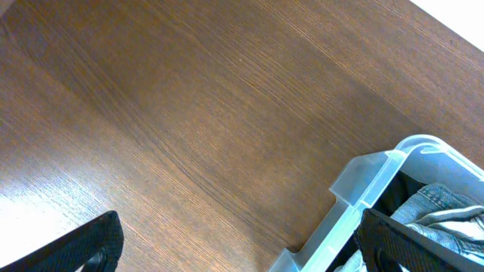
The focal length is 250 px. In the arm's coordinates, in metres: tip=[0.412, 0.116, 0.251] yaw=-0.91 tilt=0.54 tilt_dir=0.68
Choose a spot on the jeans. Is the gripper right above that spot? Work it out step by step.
Jeans: at (446, 208)
Where the gripper would land: (243, 175)
Offset right in the picture ≈ 0.276 m
Offset up in the picture ≈ -0.040 m
Picture right, in the arm's axes = (cos(yaw), sin(yaw)) = (cos(-0.91), sin(-0.91)) = (0.614, -0.790)
Picture up, in the arm's axes = (-sin(yaw), cos(yaw)) = (0.790, 0.614)
Move = offset right * picture right + offset up * picture up = 0.276 * (0.614, -0.790) + (-0.040) * (0.790, 0.614) = (0.138, -0.243) m
Target = tip + move = (0.412, 0.116) + (0.138, -0.243) = (0.550, -0.127) m
Length of the move = sqrt(0.138^2 + (-0.243)^2) = 0.279 m
Lined up (within 0.02 m)? 0.279 >= 0.02, so no
